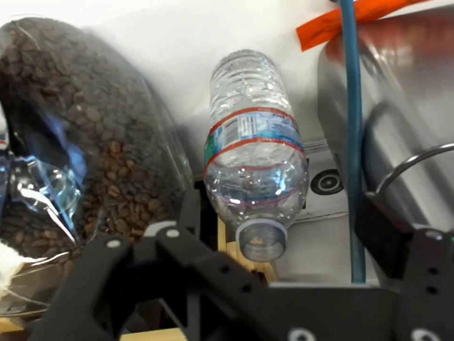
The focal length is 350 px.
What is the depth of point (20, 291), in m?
0.233
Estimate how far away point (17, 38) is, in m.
0.224
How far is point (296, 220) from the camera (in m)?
0.469
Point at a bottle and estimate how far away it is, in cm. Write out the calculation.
Location: (255, 137)
Edges: (203, 156), (305, 156)
Size in pixels = 305 − 203 = 102 px
True size ≈ 6.8 cm
Depth = focal length × true size ÷ size in pixels = 350 × 6.8 ÷ 102 = 23.3 cm
